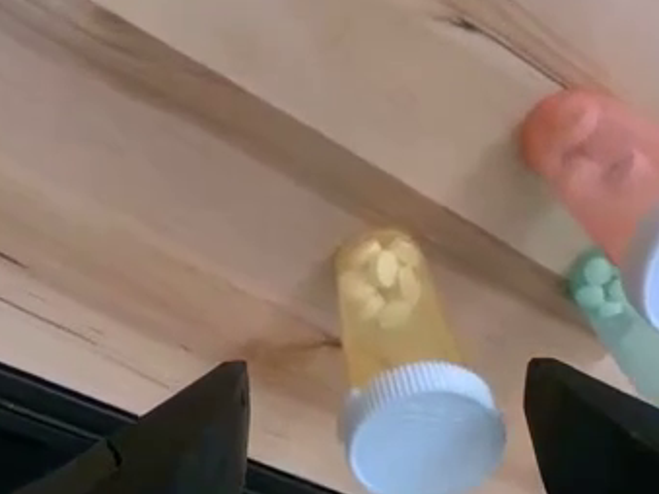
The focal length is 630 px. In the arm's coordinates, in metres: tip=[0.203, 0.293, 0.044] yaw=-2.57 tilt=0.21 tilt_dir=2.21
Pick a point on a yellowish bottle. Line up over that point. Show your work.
Yellowish bottle: pixel (422, 430)
Going straight down, the gripper lands at: (398, 381)
Offset right in the image ≈ 0.004 m
Offset up in the image ≈ -0.004 m
Image right, in the arm's axes = (cos(yaw), sin(yaw)) = (cos(-2.57), sin(-2.57)) = (-0.841, -0.541)
Image up, in the arm's axes = (-sin(yaw), cos(yaw)) = (0.541, -0.841)
Move = offset right · image right + offset up · image up = 0.004 · (-0.841, -0.541) + (-0.004) · (0.541, -0.841) = (-0.006, 0.001) m
Target = tip + move = (0.203, 0.293) + (-0.006, 0.001) = (0.197, 0.294) m
Distance to move = √((-0.006)² + 0.001²) = 0.006 m
Lined up before the move (within 0.02 m)? 0.006 < 0.02, so yes
